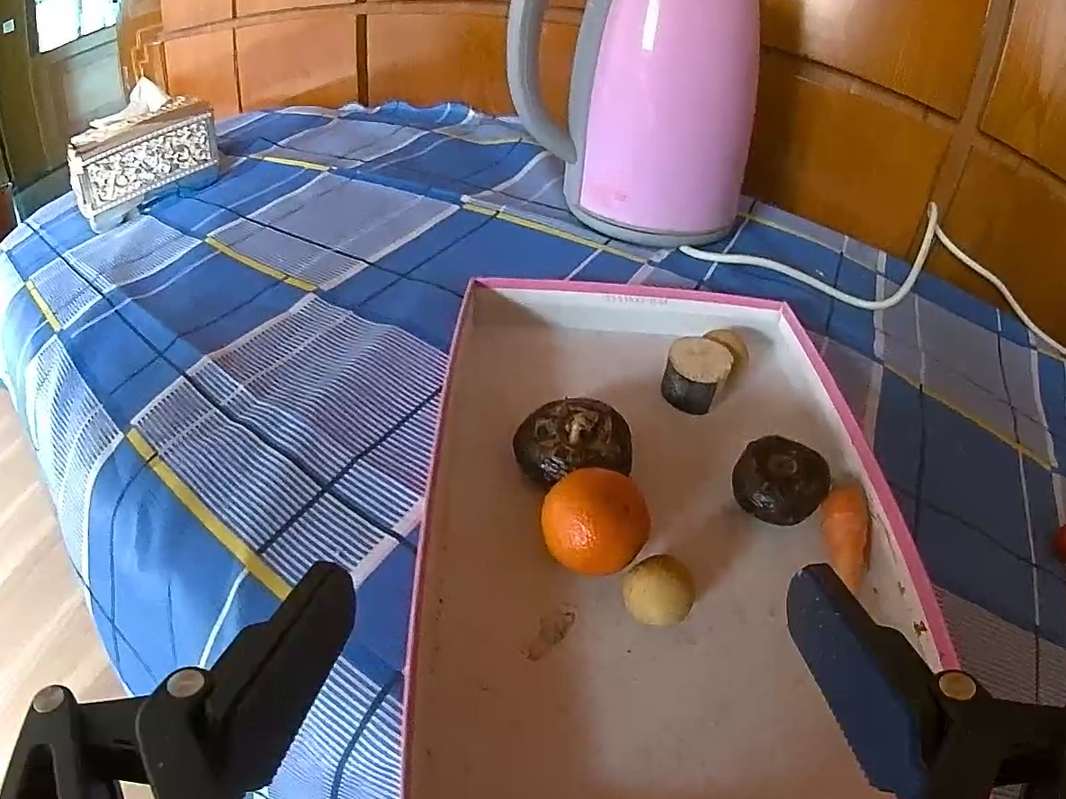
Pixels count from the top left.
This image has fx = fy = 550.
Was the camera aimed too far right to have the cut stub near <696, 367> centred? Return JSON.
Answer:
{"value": "no"}
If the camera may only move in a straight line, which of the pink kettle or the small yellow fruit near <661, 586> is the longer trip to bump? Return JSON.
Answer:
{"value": "the pink kettle"}
